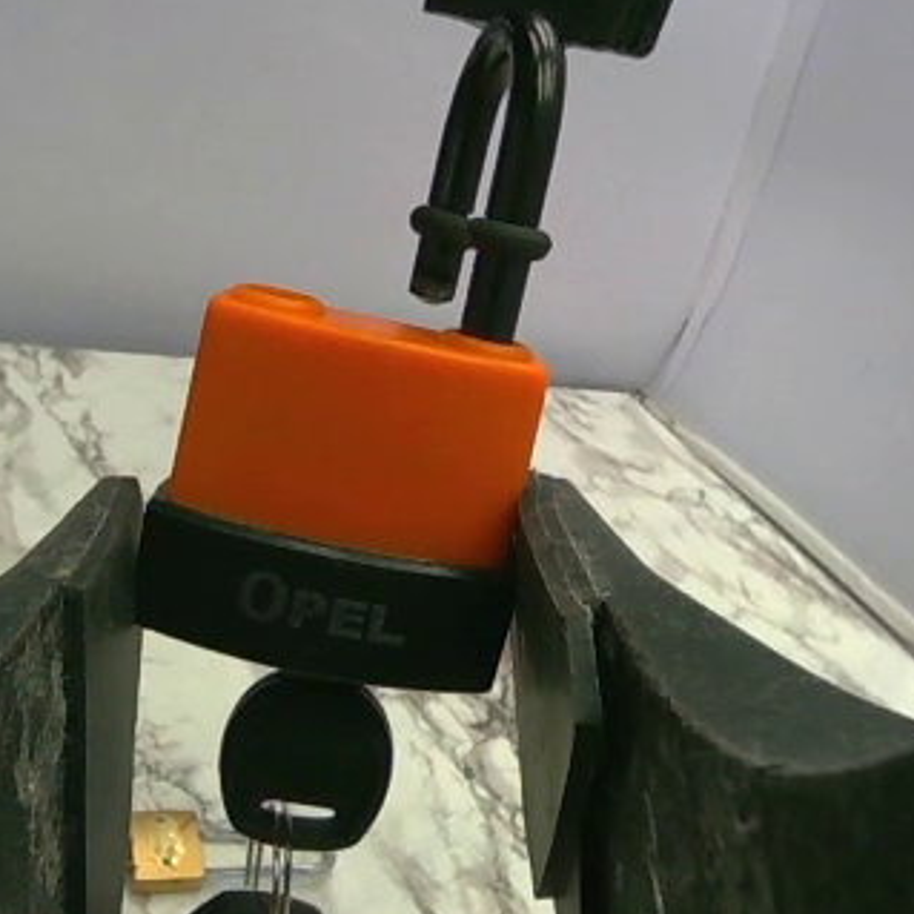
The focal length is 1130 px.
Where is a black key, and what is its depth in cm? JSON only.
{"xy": [305, 754], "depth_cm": 14.1}
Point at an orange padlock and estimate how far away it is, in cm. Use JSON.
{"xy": [356, 439], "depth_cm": 13.0}
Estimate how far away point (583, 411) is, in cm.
91.3
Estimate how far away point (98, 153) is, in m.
0.730
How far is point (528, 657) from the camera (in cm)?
12.2
